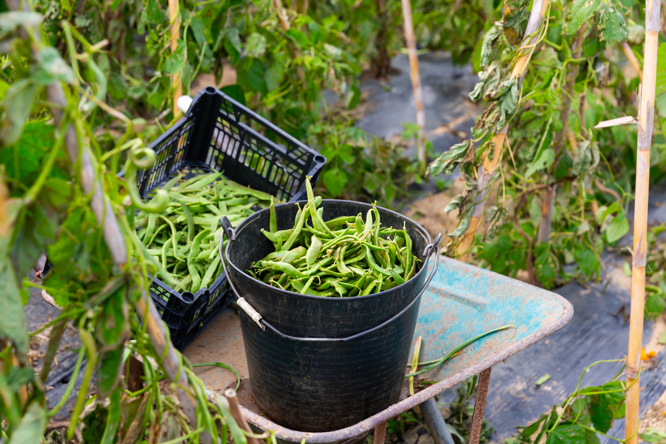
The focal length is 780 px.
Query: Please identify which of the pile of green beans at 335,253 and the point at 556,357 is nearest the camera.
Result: the pile of green beans at 335,253
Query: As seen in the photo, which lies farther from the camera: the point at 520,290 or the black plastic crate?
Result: the black plastic crate
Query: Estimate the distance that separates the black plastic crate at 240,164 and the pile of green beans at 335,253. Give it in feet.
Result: about 1.5 feet
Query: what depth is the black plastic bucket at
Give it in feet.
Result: about 3.4 feet
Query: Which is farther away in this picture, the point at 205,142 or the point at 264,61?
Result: the point at 264,61
